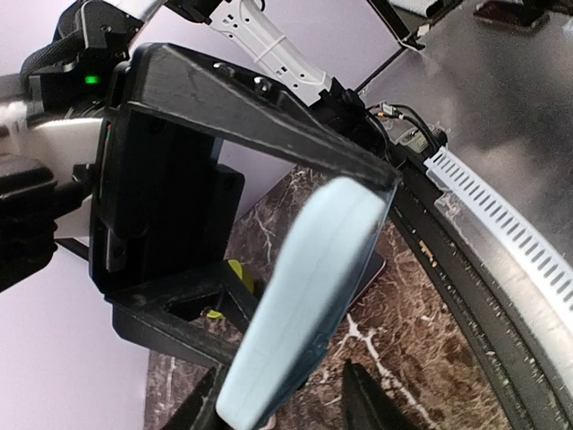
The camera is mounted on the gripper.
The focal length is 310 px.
(1) How far apart are pixel x=349, y=150 and pixel x=508, y=175 in real space, point to point?
Solution: ~13 in
(2) How far apart are pixel x=162, y=18 and pixel x=478, y=288 in real space, point to point?
Solution: ~27 in
(3) How far apart are pixel x=189, y=348 and pixel x=547, y=214 in real space, point to point?
Solution: ~14 in
(4) Compare the depth of pixel x=399, y=107 and pixel x=189, y=348. Which is farther?
Solution: Pixel x=399, y=107
(5) How far into the scene is pixel x=508, y=175, counting from the camera?
Solution: ~12 in
